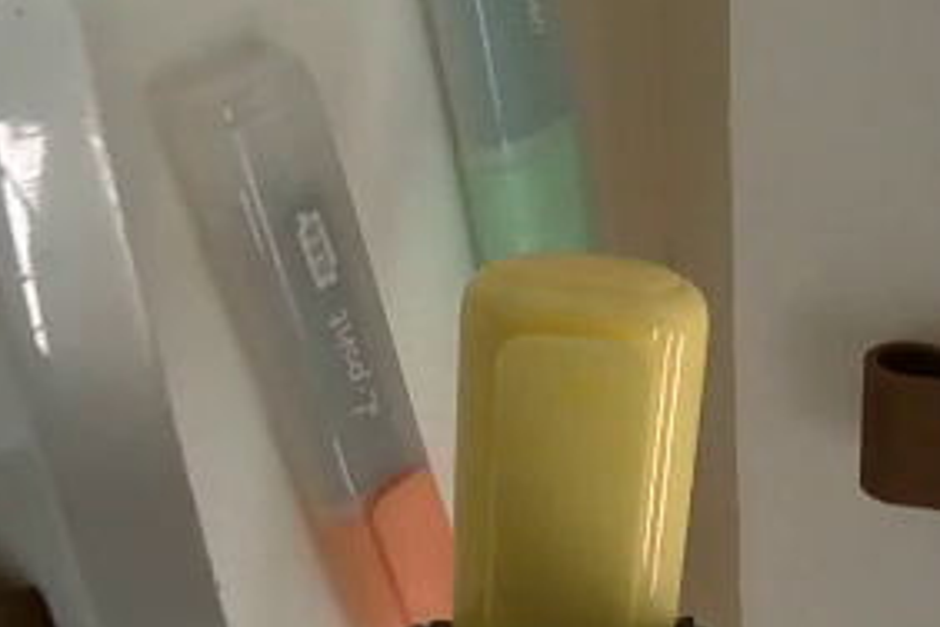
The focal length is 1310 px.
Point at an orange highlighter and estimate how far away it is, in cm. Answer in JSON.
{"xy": [328, 411], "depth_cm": 21.3}
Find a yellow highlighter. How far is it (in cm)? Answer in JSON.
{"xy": [578, 478], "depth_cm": 12.4}
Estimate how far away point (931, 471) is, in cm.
17.7
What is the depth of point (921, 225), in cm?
17.1
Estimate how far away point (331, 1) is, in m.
0.20
